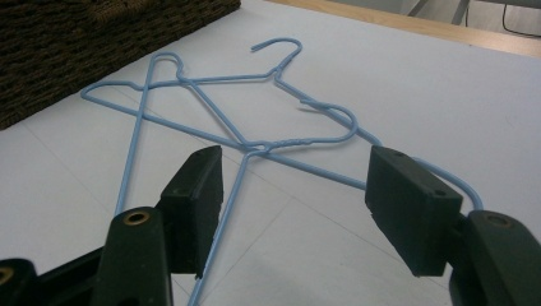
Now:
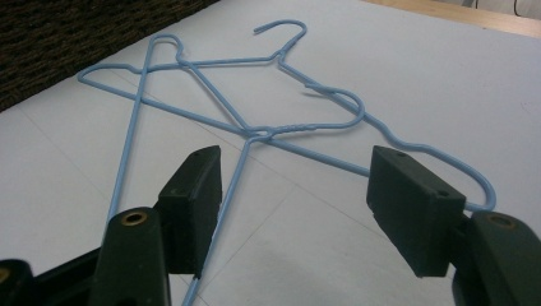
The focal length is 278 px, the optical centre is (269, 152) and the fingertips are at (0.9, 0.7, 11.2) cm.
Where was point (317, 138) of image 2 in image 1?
[312, 152]
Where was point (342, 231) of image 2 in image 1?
[337, 241]
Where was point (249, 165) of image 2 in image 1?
[247, 178]
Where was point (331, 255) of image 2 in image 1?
[327, 265]
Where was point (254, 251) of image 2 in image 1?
[253, 262]
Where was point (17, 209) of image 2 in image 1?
[22, 223]
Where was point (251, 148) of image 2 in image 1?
[250, 162]
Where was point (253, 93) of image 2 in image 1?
[251, 109]
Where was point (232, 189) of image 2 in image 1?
[231, 202]
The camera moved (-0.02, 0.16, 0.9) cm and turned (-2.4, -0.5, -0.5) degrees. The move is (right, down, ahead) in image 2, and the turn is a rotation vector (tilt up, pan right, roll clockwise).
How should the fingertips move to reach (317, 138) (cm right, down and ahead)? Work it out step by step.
In image 1: (312, 152)
Lens distortion: small
Corrected for the turn = (312, 152) rotated by (2.4, 0.5, 0.5) degrees = (315, 141)
Parallax in y = 141 - 138 = 3 px, too small to triangulate
Depth: about 22.3 cm
Right of the camera = (x - centre x) * depth / focal length = (317 - 269) * 22.3 / 278 = 3.9 cm
Down from the camera = (y - centre y) * depth / focal length = (138 - 152) * 22.3 / 278 = -1.1 cm
From the fingertips = (right, down, depth) - fingertips = (3.9, -1.1, 22.3) - (0.9, 0.7, 11.2) = (3.0, -1.8, 11.1) cm
Between the fingers? no
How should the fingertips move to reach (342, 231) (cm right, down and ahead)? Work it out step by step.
In image 1: (337, 241)
Lens distortion: small
Corrected for the turn = (337, 241) rotated by (2.4, 0.5, 0.5) degrees = (338, 229)
Parallax in x = 338 - 342 = -4 px, too small to triangulate
Depth: about 17.1 cm
Right of the camera = (x - centre x) * depth / focal length = (342 - 269) * 17.1 / 278 = 4.5 cm
Down from the camera = (y - centre y) * depth / focal length = (231 - 152) * 17.1 / 278 = 4.9 cm
From the fingertips = (right, down, depth) - fingertips = (4.5, 4.9, 17.1) - (0.9, 0.7, 11.2) = (3.6, 4.2, 5.9) cm
Between the fingers? no
